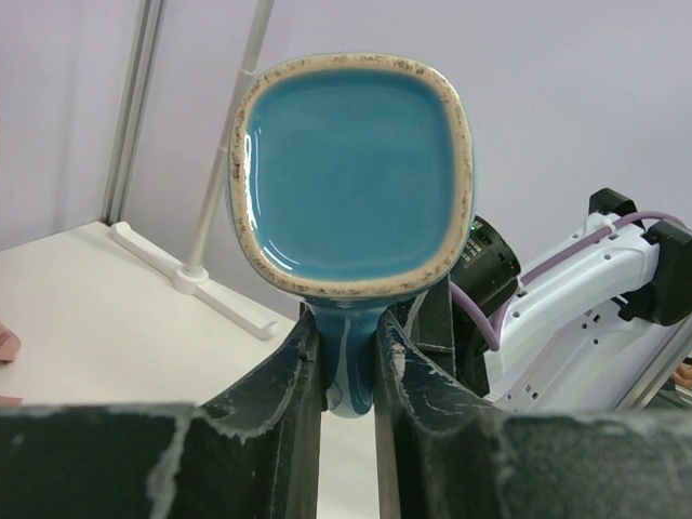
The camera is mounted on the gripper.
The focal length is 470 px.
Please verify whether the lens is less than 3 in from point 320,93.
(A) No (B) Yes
(A)
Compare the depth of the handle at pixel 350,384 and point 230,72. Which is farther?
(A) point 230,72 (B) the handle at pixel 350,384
(A)
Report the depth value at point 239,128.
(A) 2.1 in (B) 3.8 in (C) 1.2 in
(B)
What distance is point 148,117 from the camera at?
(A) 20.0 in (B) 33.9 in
(B)
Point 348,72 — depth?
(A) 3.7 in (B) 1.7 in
(A)
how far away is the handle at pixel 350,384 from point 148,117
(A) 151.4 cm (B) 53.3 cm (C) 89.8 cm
(C)
